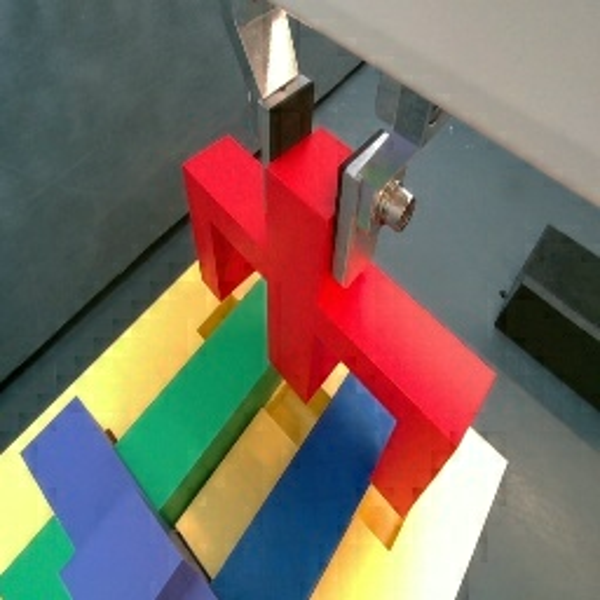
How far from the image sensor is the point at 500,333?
0.325 m

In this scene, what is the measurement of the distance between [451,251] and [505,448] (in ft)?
0.490

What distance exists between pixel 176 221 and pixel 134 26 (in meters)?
0.133

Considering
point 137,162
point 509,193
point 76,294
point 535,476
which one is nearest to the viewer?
point 535,476

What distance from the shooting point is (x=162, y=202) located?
0.347 meters

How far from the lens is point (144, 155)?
13.16 inches

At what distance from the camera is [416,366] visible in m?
0.135

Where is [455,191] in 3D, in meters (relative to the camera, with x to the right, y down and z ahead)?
(0.181, -0.093, 0.405)

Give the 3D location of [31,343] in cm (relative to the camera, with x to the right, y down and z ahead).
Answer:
(-21.0, 2.5, 29.1)

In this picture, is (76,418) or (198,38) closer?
(76,418)

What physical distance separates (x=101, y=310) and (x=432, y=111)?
0.309 metres

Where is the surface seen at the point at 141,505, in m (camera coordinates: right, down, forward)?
(-0.056, 0.056, 0.135)

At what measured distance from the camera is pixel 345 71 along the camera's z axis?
0.482m

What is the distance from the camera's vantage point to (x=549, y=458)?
278mm

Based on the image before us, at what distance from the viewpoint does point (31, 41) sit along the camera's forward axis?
0.925ft

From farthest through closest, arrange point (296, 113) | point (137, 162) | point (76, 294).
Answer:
point (137, 162) → point (76, 294) → point (296, 113)

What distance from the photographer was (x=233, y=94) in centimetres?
38.5

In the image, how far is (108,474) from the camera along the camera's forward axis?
0.169m

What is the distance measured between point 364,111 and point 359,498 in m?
0.382

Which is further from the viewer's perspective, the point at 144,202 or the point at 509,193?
the point at 509,193

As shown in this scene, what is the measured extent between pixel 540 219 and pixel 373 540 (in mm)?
335

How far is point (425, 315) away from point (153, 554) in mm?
122

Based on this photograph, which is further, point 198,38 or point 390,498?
point 198,38
